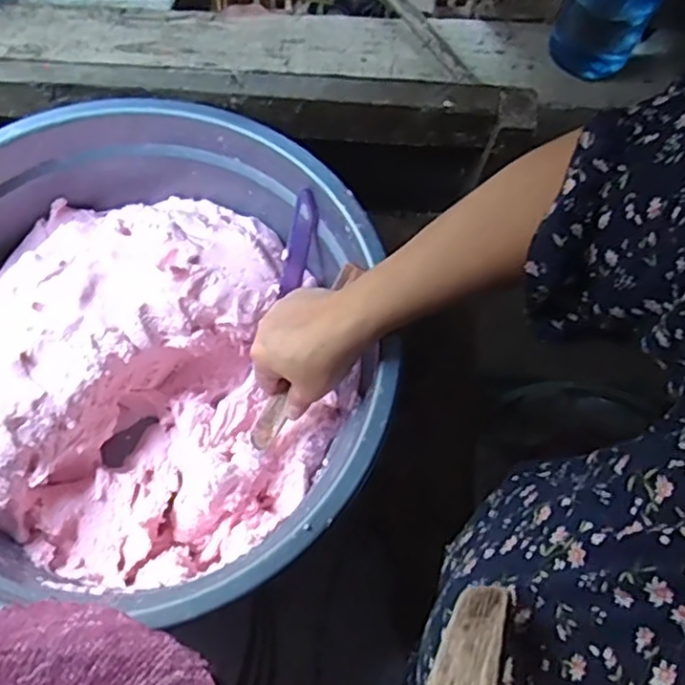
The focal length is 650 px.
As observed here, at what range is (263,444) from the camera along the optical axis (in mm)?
532

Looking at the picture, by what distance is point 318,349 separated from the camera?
1.457 ft

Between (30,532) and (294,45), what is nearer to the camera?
(30,532)

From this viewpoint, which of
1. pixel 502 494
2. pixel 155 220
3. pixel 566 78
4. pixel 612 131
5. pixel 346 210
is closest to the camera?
pixel 612 131

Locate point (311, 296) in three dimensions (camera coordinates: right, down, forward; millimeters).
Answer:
(-24, -33, 473)

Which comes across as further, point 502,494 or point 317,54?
point 317,54

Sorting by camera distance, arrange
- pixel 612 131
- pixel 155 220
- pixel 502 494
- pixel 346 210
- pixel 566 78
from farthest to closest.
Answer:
pixel 566 78, pixel 155 220, pixel 346 210, pixel 502 494, pixel 612 131

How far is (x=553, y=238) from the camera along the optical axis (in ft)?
1.114

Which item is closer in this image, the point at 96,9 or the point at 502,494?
the point at 502,494

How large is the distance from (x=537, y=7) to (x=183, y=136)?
0.383 m

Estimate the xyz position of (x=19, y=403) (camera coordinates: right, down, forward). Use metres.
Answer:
(-0.262, 0.049, 0.503)

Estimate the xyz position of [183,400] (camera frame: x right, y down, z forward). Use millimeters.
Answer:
(-148, 54, 591)

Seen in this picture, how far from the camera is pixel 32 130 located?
52.3 cm

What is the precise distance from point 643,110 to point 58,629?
40.0 cm

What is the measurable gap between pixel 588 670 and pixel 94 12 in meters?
0.728

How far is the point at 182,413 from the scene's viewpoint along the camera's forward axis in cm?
58.7

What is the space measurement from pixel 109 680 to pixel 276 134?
15.87 inches

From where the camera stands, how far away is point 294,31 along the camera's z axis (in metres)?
0.665

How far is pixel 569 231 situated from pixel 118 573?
41.6cm

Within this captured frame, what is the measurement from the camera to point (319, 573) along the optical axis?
1.894ft

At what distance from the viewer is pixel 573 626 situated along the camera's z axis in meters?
0.269

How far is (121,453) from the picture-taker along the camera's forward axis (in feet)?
1.952

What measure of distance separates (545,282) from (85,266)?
15.00 inches
